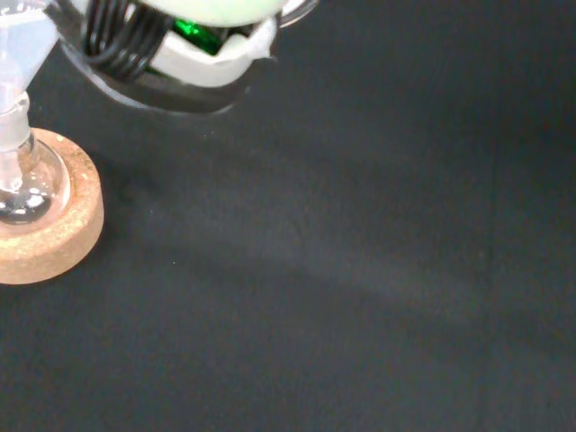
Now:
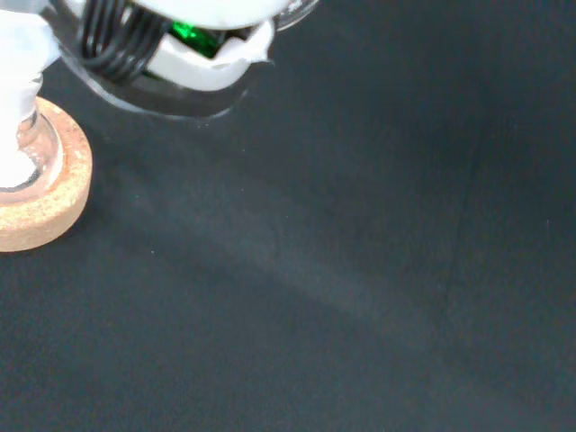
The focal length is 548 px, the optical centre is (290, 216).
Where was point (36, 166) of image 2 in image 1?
[46, 195]
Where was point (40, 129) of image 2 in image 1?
[41, 155]
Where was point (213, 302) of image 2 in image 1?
[243, 304]
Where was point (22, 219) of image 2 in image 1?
[37, 246]
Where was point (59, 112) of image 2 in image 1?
[62, 140]
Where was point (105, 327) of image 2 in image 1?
[136, 343]
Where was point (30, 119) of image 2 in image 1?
[26, 144]
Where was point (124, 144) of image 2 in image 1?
[133, 163]
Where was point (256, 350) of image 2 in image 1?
[294, 347]
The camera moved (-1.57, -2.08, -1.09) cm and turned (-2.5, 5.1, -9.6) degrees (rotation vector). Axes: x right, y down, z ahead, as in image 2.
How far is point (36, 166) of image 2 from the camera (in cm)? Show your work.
Same point in image 1: (46, 195)
Lens distortion: small
Corrected for the turn = (46, 195) rotated by (2.5, -5.1, 9.6) degrees = (-7, 123)
Parallax in x = -7 − 36 = -43 px
Pixels from centre = -7 − 290 = -297 px
Depth = (focal length × move right − pixels from centre × move ahead) ÷ parallax = (548 × (-1.57) − (-297) × (-1.09)) ÷ (-43) = (-860.36 − 323.73) ÷ (-43) = -1184.09 ÷ (-43) = 27.5 cm
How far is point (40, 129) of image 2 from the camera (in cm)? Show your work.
Same point in image 1: (41, 155)
Lens distortion: small
Corrected for the turn = (41, 155) rotated by (2.5, -5.1, 9.6) degrees = (-6, 80)
Parallax in y = 80 − 129 = -49 px
Pixels from centre = 80 − 216 = -136 px
Depth = (focal length × move down − pixels from centre × move ahead) ÷ parallax = (548 × (-2.08) − (-136) × (-1.09)) ÷ (-49) = (-1139.84 − 148.24) ÷ (-49) = -1288.08 ÷ (-49) = 26.3 cm
